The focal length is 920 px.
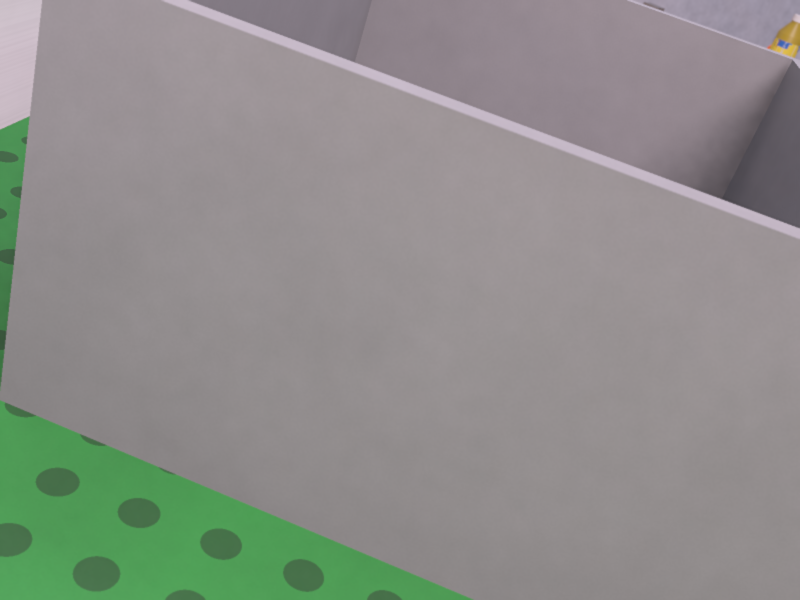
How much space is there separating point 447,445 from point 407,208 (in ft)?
0.281

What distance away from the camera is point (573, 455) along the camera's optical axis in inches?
11.94

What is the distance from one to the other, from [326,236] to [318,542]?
121 millimetres

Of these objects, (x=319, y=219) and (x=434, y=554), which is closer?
(x=319, y=219)

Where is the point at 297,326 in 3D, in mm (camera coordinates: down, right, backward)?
(9, -35, -309)

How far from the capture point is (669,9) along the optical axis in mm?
4047

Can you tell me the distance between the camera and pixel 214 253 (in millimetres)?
305

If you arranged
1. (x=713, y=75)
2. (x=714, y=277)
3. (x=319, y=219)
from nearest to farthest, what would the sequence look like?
1. (x=714, y=277)
2. (x=319, y=219)
3. (x=713, y=75)

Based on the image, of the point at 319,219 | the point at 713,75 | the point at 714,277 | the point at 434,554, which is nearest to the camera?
the point at 714,277

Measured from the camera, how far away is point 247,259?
303 mm

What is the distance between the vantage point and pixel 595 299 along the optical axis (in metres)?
0.279

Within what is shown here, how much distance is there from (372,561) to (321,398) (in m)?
0.069

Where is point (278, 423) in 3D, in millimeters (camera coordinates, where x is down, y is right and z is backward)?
(44, -43, -327)

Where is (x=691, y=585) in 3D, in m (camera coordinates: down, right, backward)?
(0.098, 0.100, -0.313)

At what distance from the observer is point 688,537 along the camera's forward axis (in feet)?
1.003

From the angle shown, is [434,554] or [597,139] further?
[597,139]

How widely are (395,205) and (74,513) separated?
156 millimetres

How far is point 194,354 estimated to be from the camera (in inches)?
12.75

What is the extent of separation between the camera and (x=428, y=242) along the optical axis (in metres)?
0.284

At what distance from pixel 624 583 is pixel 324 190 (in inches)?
6.74

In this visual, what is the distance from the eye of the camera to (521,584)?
1.085ft

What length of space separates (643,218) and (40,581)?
21.8 centimetres
